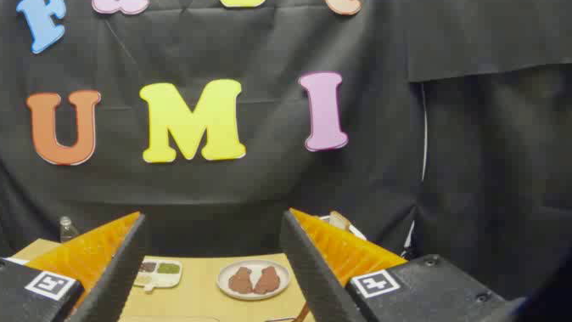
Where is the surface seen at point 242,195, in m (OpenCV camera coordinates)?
(-0.153, 0.146, 0.991)

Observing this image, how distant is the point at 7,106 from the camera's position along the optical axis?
0.583 m

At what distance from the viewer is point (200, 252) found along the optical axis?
98.3 cm

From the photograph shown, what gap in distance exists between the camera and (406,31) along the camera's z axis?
1077mm

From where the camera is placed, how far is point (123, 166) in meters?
0.853

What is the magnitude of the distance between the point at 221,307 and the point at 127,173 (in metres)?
0.618

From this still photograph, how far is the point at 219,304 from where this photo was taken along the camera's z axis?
619mm

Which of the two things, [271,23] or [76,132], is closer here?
[76,132]

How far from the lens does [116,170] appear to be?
84.5 centimetres

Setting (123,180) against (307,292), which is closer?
(307,292)

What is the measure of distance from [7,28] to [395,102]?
1643 millimetres

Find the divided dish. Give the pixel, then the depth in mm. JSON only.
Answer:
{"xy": [158, 273], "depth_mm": 710}

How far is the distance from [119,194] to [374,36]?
4.145 ft

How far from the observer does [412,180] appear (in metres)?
1.146

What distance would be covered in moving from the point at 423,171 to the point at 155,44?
1.274 m

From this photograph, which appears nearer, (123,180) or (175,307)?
(175,307)

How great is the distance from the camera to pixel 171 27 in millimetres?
830

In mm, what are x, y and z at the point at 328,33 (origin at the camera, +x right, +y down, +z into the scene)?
(204, -564, 999)
